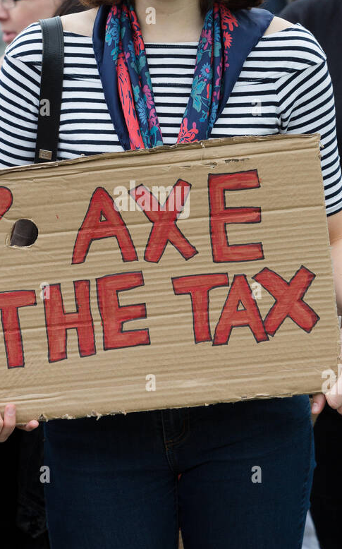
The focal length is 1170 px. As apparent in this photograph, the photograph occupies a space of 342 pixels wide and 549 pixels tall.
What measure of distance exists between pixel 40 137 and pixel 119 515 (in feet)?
2.26

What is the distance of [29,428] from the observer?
79.5 inches

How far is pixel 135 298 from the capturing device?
2033 mm

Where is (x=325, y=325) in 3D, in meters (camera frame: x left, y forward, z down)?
(-0.27, 2.04, 0.09)

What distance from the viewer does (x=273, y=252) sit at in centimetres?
204

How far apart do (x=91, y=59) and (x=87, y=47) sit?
0.03 meters

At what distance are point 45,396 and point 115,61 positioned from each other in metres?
0.61

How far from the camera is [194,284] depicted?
6.69ft

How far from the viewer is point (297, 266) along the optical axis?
6.69ft

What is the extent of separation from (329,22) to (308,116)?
33.0 inches

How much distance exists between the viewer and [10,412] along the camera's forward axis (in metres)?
2.01

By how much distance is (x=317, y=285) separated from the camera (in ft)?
6.69

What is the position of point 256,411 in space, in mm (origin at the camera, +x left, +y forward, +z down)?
(-152, 2101, 243)

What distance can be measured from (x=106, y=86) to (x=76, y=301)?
393mm

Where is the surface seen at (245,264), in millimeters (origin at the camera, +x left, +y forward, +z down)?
(-128, 2038, -17)

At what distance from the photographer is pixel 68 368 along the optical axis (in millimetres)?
2030

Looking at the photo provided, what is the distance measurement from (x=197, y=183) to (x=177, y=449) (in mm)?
471

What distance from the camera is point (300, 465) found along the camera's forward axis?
2.15 metres
